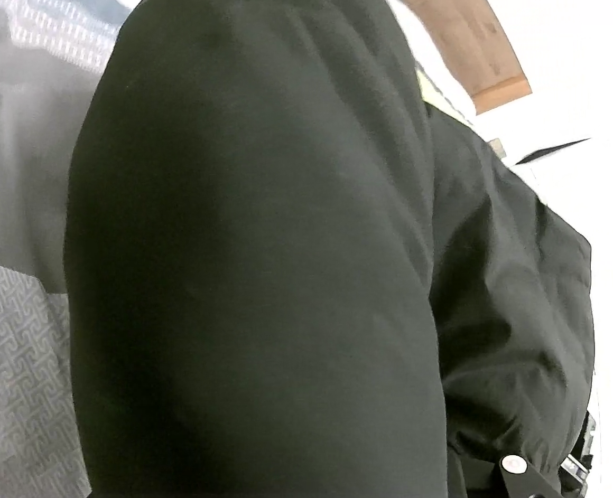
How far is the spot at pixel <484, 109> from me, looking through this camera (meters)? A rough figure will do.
It's about 1.4 m away.

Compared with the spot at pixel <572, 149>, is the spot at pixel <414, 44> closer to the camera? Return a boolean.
true

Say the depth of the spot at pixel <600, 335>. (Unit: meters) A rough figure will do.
0.9 m, roughly.

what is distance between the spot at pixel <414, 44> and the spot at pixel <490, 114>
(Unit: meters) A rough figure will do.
Somewhere around 0.8 m.

